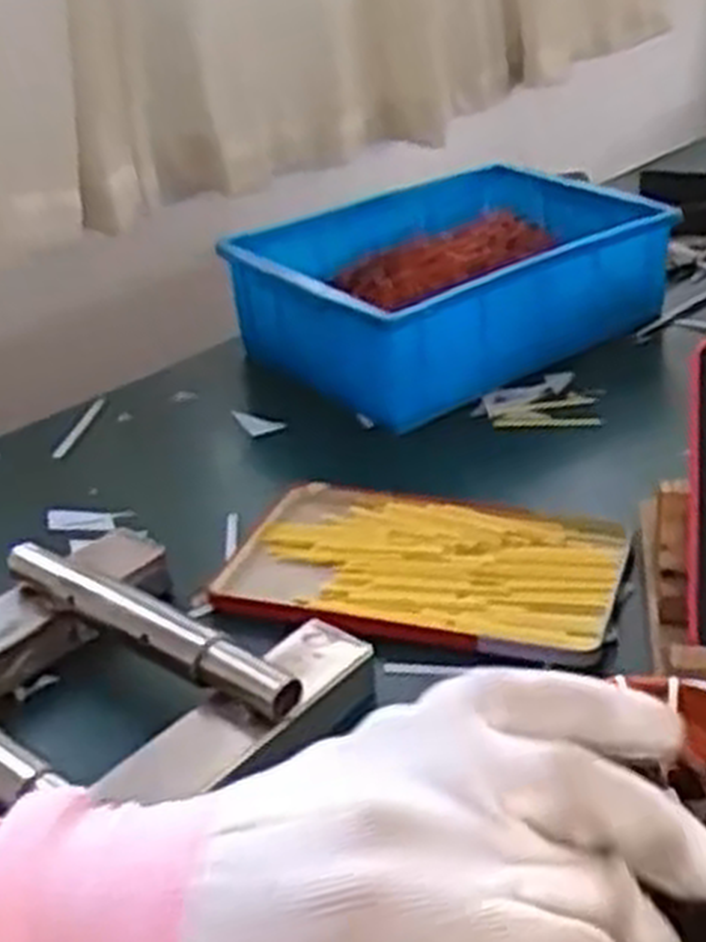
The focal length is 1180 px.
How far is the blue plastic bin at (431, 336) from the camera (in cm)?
86.1
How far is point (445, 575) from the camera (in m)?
0.604
